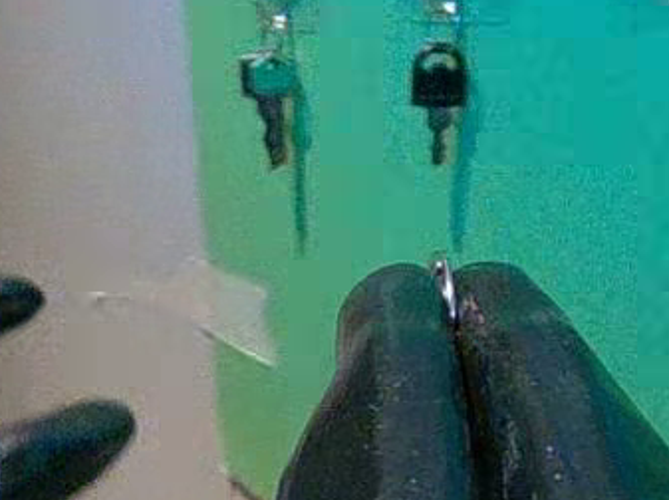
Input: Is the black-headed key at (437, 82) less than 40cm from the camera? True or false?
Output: true
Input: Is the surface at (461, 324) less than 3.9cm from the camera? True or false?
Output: false
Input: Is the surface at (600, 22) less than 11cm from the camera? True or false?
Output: false
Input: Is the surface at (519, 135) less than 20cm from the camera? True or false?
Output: false
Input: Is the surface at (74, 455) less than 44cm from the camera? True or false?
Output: true
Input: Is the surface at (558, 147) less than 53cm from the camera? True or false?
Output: true
